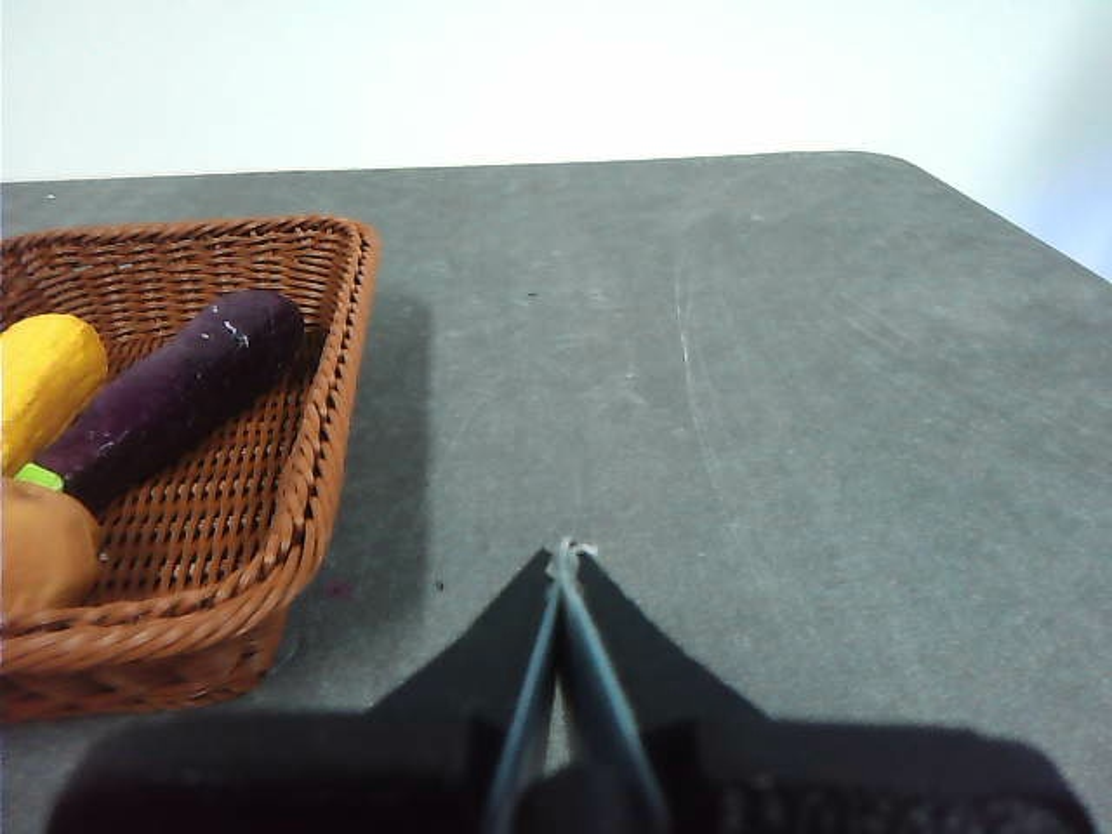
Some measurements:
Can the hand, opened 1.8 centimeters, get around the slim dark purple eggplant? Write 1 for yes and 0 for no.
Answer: 0
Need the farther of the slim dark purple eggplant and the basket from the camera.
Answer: slim dark purple eggplant
